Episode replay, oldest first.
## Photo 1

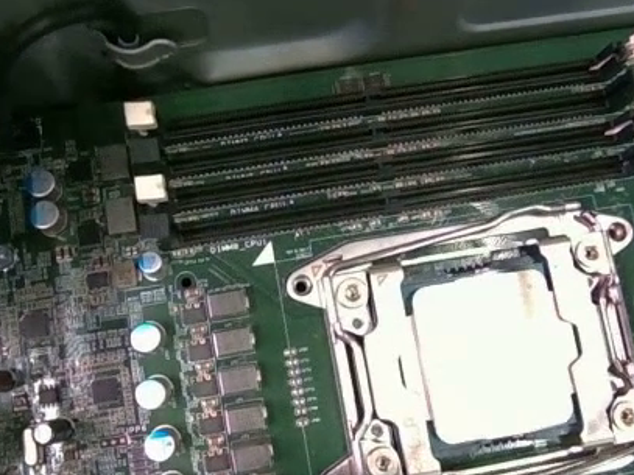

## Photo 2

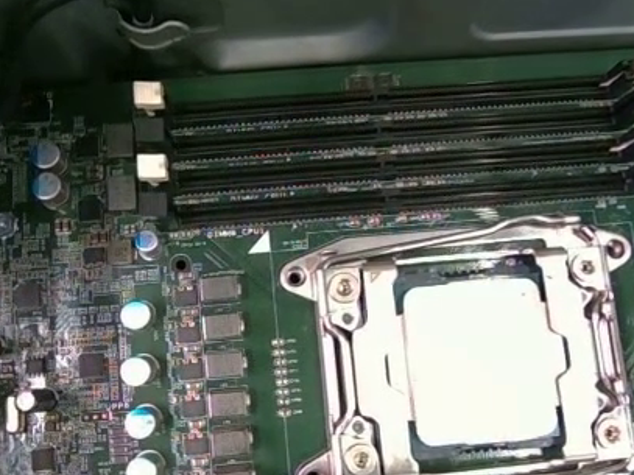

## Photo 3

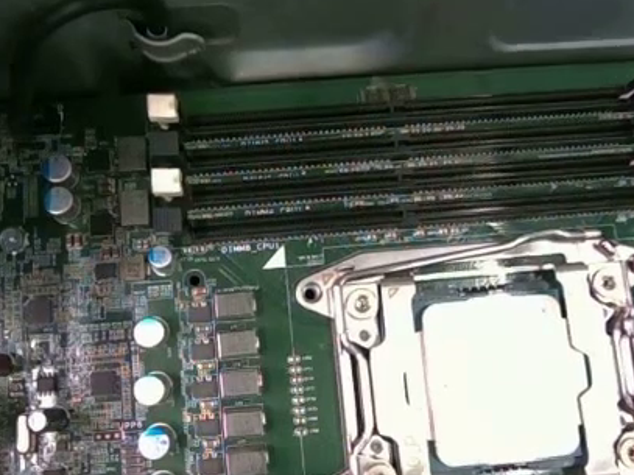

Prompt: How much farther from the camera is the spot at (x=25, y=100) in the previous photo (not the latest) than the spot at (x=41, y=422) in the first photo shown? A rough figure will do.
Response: 27 millimeters

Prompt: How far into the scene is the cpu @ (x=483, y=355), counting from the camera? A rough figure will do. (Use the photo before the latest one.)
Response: About 167 millimeters

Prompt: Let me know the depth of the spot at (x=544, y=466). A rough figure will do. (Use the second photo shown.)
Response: About 166 millimeters

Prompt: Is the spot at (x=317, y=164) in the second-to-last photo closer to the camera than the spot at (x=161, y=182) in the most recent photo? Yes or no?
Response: No

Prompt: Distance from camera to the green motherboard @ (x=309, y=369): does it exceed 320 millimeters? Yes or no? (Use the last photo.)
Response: No

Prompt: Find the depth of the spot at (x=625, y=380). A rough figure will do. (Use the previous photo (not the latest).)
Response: About 172 millimeters

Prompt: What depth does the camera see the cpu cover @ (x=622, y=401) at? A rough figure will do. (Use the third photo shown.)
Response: About 167 millimeters

